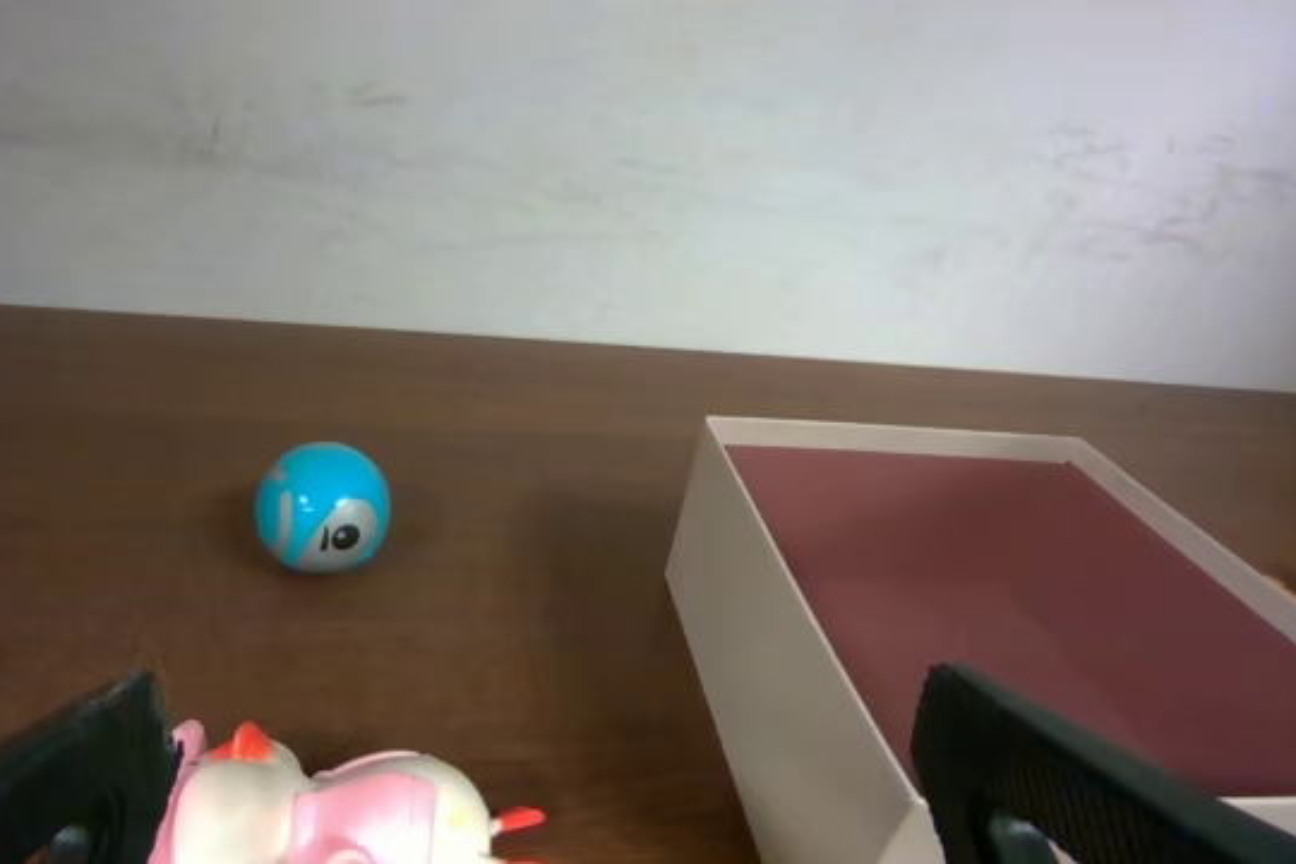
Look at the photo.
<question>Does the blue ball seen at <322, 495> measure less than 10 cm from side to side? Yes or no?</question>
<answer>yes</answer>
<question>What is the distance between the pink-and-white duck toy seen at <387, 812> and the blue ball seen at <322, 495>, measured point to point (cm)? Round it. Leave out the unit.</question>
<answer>15</answer>
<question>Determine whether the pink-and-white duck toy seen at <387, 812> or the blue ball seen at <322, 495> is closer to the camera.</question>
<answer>pink-and-white duck toy</answer>
